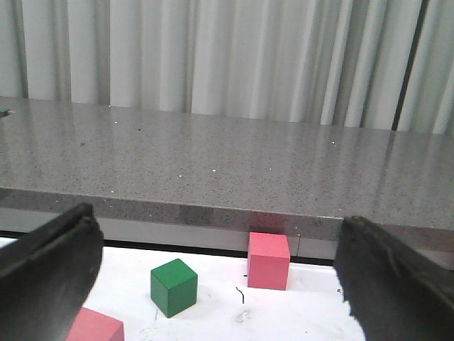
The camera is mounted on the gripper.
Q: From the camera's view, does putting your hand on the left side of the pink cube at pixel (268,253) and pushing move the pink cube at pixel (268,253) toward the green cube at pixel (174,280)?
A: No
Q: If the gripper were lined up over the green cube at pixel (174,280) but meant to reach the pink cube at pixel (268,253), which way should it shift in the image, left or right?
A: Right
